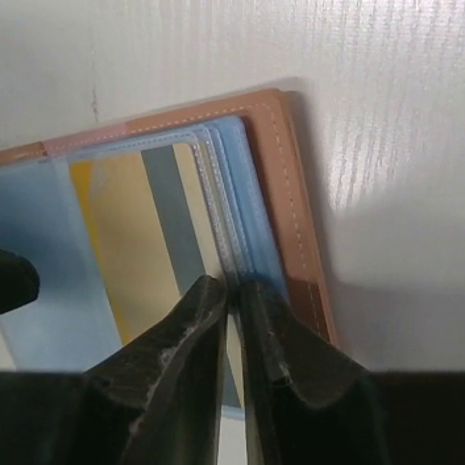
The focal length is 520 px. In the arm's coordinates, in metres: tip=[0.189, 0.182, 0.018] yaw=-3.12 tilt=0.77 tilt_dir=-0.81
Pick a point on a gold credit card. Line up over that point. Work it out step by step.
Gold credit card: at (129, 254)
Where the gripper would land: (236, 287)
Offset right in the image ≈ -0.042 m
Offset up in the image ≈ 0.001 m
Image right, in the arm's axes = (cos(yaw), sin(yaw)) = (cos(-3.12), sin(-3.12)) = (-1.000, -0.022)
Image up, in the arm's axes = (-sin(yaw), cos(yaw)) = (0.022, -1.000)
Move = offset right · image right + offset up · image up = -0.042 · (-1.000, -0.022) + 0.001 · (0.022, -1.000) = (0.042, 0.000) m
New position = tip + move = (0.189, 0.182) + (0.042, 0.000) = (0.231, 0.182) m
Length of the move = √(0.042² + 0.000²) = 0.042 m
Lined up before moving (within 0.02 m)? 0.042 ≥ 0.02, so no
